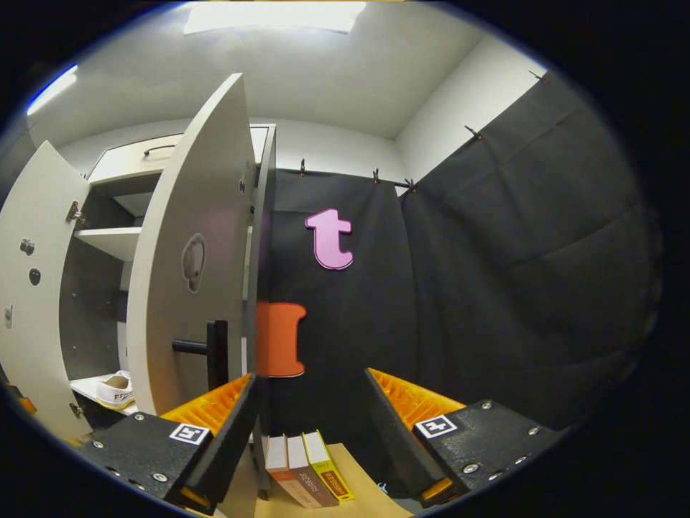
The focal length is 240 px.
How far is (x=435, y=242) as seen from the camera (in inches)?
34.29

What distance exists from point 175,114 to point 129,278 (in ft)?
6.74

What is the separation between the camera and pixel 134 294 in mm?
77

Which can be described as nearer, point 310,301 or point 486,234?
point 486,234

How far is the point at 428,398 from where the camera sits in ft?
0.29

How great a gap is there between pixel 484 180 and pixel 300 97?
1.77 meters

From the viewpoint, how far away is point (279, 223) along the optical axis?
34.44 inches

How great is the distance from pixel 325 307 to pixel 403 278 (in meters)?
0.33

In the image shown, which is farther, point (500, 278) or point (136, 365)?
point (500, 278)

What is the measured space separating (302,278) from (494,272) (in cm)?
65.3

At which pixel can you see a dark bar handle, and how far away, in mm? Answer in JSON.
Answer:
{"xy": [211, 354], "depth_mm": 100}

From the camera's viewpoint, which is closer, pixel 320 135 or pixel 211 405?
pixel 211 405

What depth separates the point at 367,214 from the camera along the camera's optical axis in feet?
3.26

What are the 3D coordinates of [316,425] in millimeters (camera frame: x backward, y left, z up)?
(-625, 67, -687)

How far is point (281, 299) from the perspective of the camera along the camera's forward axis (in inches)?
30.46

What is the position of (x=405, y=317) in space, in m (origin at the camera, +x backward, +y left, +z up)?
(-0.821, -0.235, -0.246)

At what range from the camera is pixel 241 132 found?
9.66 inches

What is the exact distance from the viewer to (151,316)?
0.08 m
